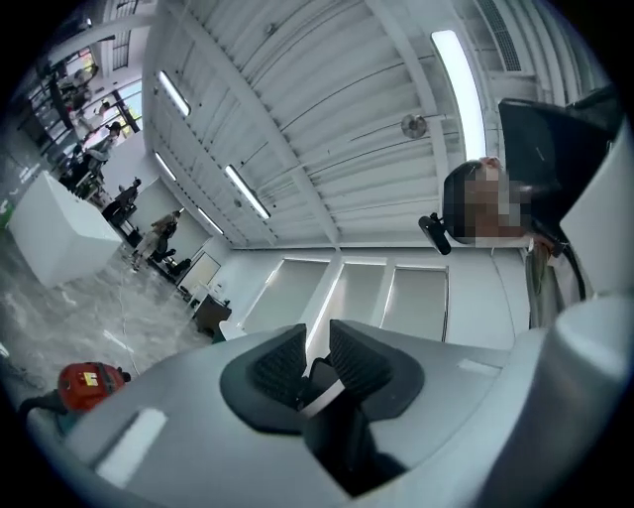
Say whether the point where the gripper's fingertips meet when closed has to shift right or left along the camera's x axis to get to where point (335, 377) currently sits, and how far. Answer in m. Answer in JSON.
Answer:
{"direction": "right", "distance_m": 0.183}

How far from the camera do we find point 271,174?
2394mm

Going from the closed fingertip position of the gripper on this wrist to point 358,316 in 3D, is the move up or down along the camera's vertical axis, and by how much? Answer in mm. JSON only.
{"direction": "down", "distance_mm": 858}

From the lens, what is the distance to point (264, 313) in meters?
2.886

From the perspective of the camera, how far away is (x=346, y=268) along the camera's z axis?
105.60 inches

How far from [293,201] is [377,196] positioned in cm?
151.9

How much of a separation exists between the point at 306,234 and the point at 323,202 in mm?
1088

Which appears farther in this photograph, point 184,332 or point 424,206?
point 184,332

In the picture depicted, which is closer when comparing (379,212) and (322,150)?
(322,150)

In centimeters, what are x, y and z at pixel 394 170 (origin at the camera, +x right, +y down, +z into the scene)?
(93.0, -95.9, 150.8)

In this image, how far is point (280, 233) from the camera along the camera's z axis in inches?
151.24

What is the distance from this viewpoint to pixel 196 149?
2.542 meters

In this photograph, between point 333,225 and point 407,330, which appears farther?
point 333,225

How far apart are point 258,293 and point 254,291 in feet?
0.700

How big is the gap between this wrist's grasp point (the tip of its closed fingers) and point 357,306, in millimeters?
2201

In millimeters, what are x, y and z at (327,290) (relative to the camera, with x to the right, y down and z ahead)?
(199, 644, 2447)

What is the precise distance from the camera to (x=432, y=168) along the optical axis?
126.3 cm

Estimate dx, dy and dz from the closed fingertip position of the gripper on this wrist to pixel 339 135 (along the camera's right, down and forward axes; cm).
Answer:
(26.9, -140.7, 136.2)

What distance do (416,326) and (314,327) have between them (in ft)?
4.616

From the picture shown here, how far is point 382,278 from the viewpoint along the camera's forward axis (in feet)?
6.950

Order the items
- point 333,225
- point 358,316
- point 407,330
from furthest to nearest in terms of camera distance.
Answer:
point 333,225 → point 358,316 → point 407,330

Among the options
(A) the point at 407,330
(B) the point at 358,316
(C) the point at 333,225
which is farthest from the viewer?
(C) the point at 333,225

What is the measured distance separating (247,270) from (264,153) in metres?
3.441

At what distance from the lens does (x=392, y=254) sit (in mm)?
2257

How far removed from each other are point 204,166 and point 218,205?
1.548 metres

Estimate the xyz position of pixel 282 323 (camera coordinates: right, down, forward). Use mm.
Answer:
(-588, 1302, 2507)

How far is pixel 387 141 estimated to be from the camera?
51.25 inches
